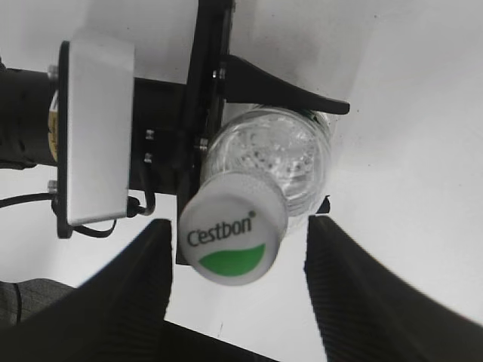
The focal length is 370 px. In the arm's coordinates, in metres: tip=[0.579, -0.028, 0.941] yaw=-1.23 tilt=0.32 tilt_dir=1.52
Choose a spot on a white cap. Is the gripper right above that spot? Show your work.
White cap: pixel (233, 225)
Where the gripper would land: (239, 244)
Gap right in the image ≈ 0.001 m
Gap up in the image ≈ 0.012 m
Image right, in the arm's axes = (cos(yaw), sin(yaw)) = (cos(-1.23), sin(-1.23)) = (0.334, -0.942)
Image up, in the arm's axes = (-sin(yaw), cos(yaw)) = (0.942, 0.334)
Move = gap right × image right + gap up × image up = 0.001 × (0.334, -0.942) + 0.012 × (0.942, 0.334) = (0.012, 0.003) m
Target = tip + move = (0.579, -0.028) + (0.012, 0.003) = (0.591, -0.025) m
Length of the move = √(0.012² + 0.003²) = 0.012 m
Lined up (within 0.02 m)? 0.012 < 0.02, so yes
